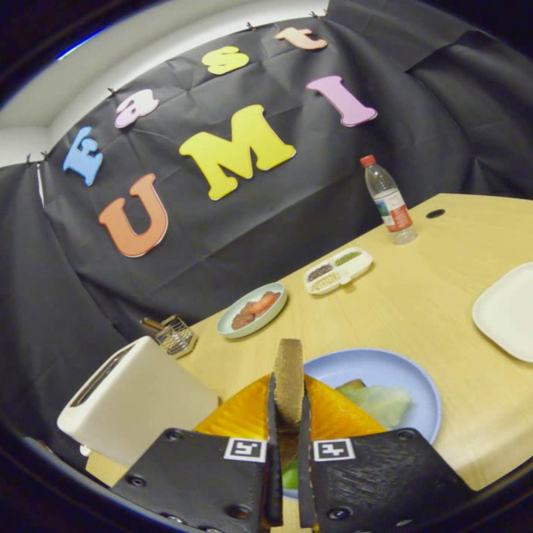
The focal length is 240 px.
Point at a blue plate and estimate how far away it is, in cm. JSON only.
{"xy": [409, 373], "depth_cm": 19.7}
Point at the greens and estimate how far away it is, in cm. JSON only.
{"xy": [381, 401], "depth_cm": 16.9}
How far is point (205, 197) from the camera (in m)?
0.786
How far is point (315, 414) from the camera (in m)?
0.091
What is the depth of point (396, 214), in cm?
48.4
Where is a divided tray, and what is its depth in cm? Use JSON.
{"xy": [361, 259], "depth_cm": 55.9}
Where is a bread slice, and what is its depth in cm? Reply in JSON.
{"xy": [288, 379], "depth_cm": 11.8}
